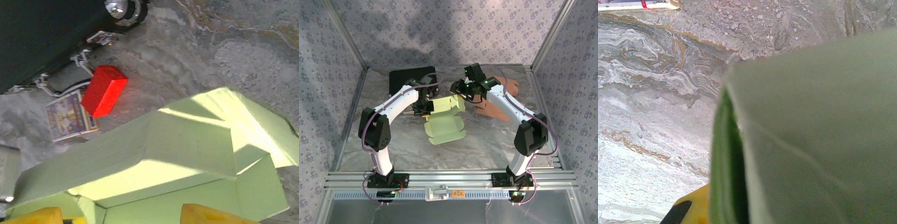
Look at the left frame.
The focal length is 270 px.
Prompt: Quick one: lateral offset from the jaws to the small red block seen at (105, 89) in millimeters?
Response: 16 millimeters to the left.

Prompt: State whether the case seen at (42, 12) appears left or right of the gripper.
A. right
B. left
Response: B

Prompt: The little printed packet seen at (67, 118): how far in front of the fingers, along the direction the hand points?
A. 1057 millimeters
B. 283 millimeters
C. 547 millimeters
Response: B

